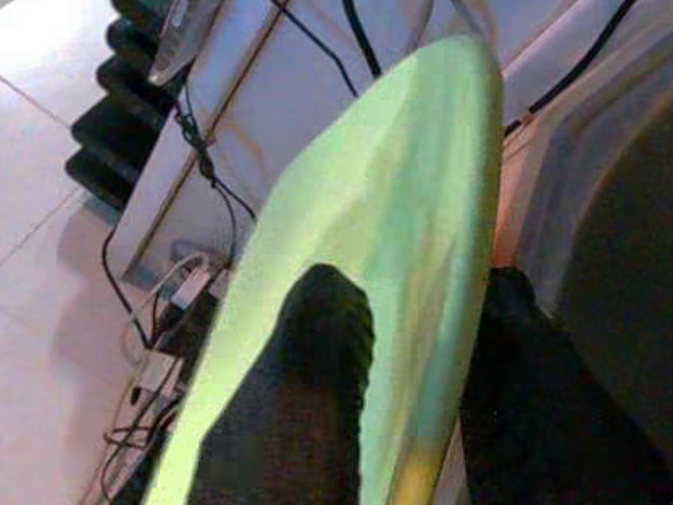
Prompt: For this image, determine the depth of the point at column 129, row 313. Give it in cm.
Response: 86.2cm

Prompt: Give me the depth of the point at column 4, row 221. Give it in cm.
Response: 84.8cm

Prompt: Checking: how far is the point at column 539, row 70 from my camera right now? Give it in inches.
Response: 16.9in

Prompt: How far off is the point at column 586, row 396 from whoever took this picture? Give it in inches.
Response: 2.7in

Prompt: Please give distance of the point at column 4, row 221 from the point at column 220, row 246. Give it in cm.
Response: 31.1cm

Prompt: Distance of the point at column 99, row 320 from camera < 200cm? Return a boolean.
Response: true

